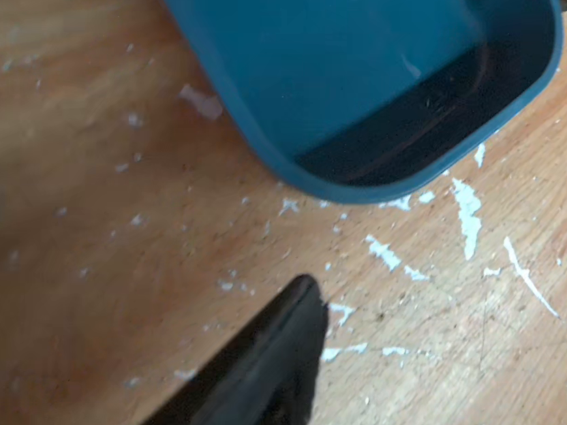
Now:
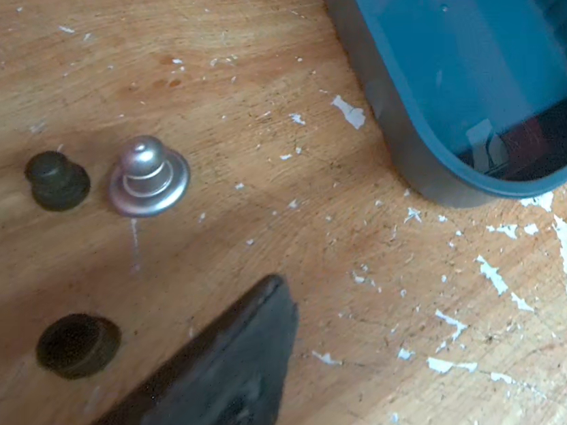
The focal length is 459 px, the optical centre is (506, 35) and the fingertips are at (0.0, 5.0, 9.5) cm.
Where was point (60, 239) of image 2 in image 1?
out of view
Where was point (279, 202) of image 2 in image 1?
[117, 221]
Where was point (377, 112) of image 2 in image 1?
[227, 111]
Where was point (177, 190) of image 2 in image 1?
out of view
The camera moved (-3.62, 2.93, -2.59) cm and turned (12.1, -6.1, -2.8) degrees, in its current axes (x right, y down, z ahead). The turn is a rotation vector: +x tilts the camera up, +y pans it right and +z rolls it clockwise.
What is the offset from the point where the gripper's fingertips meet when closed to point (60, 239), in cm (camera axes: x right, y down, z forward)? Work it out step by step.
In image 1: out of view, so can't triangulate
Depth ~ 16.4 cm
Right of the camera ~ -16.0 cm
Down from the camera ~ 6.9 cm
From the fingertips = (right, down, depth) - fingertips = (-16.0, 6.9, 16.4) - (0.0, 5.0, 9.5) = (-16.0, 1.9, 6.9) cm
Would closing now pinch that exact spot? no
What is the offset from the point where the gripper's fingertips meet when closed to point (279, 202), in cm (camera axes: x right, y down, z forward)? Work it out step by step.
In image 1: (117, 221)
Lens distortion: small
Corrected for the turn = (117, 221) rotated by (-12.1, 6.1, 2.8) degrees = (148, 304)
Disparity in x = 148 - 279 = -131 px
Pixels from centre = 148 - 506 = -358 px
Depth = (focal length * move right - pixels from centre * move ahead) / disparity = (459 * (-3.62) - (-358) * (-2.59)) / (-131) = (-1661.58 - 927.22) / (-131) = -2588.8 / (-131) = 19.8 cm
Right of the camera ~ -9.9 cm
Down from the camera ~ 6.8 cm
From the fingertips = (right, down, depth) - fingertips = (-9.9, 6.8, 19.8) - (0.0, 5.0, 9.5) = (-9.9, 1.8, 10.3) cm
Would closing now pinch that exact spot? no
